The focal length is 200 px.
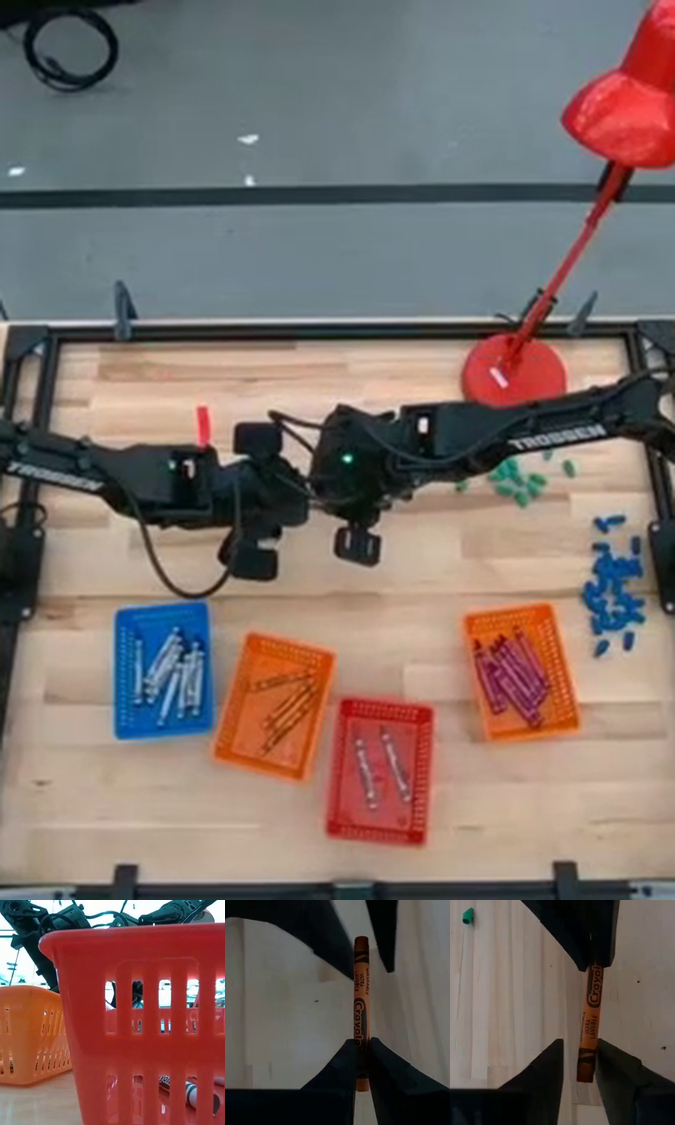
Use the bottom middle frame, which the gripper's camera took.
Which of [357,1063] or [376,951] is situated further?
[376,951]

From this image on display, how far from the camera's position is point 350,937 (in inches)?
7.63

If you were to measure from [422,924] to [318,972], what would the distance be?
0.358ft

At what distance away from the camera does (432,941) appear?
18.8 centimetres

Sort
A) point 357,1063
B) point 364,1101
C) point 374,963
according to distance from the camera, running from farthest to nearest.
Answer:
1. point 374,963
2. point 364,1101
3. point 357,1063

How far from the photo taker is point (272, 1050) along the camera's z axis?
0.17m

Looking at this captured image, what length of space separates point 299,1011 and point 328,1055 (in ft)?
0.15

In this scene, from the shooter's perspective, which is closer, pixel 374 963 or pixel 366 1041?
pixel 366 1041

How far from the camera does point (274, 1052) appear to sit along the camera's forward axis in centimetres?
17.5

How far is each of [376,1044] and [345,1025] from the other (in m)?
0.08

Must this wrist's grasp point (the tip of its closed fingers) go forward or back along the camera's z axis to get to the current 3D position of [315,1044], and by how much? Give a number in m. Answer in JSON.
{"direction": "forward", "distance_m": 0.065}

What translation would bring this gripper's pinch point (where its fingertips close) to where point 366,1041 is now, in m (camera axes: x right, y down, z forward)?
(0.002, -0.005, -0.009)

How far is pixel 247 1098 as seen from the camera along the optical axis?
0.04m

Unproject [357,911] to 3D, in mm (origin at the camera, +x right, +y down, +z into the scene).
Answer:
(20, -99, 200)

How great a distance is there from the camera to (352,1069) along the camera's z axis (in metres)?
0.07

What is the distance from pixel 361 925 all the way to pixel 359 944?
10.2cm

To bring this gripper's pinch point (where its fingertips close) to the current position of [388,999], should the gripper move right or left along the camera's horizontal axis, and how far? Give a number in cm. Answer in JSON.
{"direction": "right", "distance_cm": 3.3}

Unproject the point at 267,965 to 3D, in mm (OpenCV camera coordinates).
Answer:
(-66, -45, 193)

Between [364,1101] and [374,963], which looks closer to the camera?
[364,1101]

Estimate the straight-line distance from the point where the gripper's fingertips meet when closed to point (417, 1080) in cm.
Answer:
4.8

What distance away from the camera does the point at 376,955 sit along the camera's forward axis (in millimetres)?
188

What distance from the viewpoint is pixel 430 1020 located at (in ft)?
0.56

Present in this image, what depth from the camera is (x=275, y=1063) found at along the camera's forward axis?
0.567ft

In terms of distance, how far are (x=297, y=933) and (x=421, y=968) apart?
0.13 m

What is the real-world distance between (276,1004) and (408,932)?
14.1cm

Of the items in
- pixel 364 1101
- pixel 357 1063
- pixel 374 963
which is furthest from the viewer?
pixel 374 963

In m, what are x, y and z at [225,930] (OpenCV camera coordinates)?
(-0.112, -0.082, 0.205)
